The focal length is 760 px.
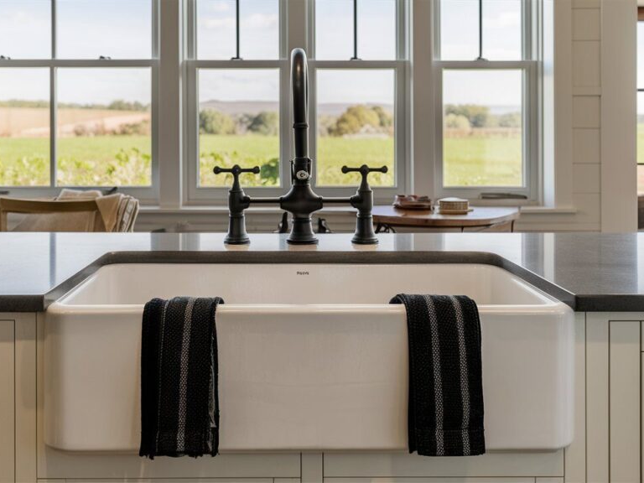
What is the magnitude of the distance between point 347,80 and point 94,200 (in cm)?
229

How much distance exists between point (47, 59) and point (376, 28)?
2141 mm

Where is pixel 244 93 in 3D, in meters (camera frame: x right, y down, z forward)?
(-0.51, -0.97, 4.94)

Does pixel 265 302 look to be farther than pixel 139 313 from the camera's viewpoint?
Yes

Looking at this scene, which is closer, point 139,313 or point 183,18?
point 139,313

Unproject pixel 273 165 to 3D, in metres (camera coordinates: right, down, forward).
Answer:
(-0.32, -0.50, 4.96)

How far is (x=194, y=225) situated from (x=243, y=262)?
11.1 ft

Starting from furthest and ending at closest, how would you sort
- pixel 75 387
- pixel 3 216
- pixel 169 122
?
pixel 169 122
pixel 3 216
pixel 75 387

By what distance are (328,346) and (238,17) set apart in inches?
170

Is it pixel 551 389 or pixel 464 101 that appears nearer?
pixel 551 389

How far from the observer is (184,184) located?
192 inches

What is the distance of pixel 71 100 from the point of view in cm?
489

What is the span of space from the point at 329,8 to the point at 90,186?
193 centimetres

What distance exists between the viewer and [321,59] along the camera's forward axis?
4.92 m

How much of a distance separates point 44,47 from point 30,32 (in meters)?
0.13

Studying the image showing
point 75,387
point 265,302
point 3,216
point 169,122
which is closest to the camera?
point 75,387

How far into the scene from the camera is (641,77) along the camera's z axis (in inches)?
227

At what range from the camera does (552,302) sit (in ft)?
3.42

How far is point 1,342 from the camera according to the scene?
3.10 ft

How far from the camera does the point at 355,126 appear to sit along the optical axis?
16.3 feet

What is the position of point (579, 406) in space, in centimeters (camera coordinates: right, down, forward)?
(32, 21, 96)

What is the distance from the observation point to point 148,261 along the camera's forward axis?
1.43 m

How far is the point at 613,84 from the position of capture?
15.7ft
